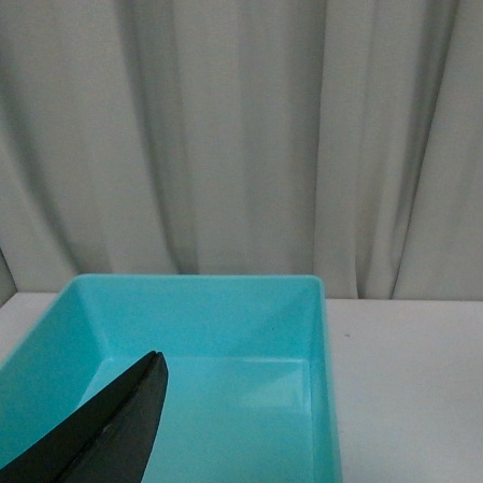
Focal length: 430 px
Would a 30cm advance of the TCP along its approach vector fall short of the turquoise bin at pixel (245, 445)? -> No.
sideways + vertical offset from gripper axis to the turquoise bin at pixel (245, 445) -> Left 50mm, then down 250mm.
